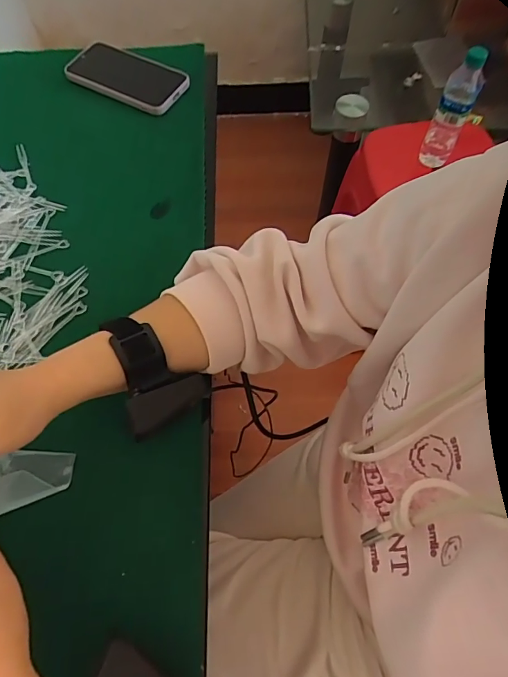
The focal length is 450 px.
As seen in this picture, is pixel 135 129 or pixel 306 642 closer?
pixel 306 642

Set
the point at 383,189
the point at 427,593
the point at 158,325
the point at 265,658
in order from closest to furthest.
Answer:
the point at 427,593 < the point at 158,325 < the point at 265,658 < the point at 383,189

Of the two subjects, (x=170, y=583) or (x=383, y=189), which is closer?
(x=170, y=583)

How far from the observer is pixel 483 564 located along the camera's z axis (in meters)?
0.255

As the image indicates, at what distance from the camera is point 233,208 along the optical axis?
1413 mm

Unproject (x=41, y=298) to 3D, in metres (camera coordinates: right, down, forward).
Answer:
(-0.215, -0.041, 0.459)

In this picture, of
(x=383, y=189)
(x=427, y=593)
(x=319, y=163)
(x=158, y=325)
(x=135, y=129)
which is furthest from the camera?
(x=319, y=163)

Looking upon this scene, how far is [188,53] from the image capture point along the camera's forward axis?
60.0cm

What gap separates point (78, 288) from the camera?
46.4 centimetres

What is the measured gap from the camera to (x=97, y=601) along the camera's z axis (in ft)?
1.451

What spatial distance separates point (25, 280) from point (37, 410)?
20.0 centimetres

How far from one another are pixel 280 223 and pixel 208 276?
108.3 cm

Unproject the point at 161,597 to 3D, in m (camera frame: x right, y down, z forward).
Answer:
(-0.094, 0.263, 0.459)

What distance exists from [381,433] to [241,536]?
0.332 metres

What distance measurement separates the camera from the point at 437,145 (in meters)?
0.901

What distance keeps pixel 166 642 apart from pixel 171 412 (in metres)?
0.246

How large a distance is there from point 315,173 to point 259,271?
44.47 inches

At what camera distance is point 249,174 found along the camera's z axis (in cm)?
145.6

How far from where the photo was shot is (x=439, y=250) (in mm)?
279

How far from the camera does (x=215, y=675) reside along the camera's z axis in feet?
1.524

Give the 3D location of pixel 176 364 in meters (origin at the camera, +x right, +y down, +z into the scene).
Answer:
(-0.066, 0.022, 0.390)

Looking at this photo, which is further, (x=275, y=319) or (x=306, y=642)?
(x=306, y=642)

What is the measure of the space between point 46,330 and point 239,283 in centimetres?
20.3
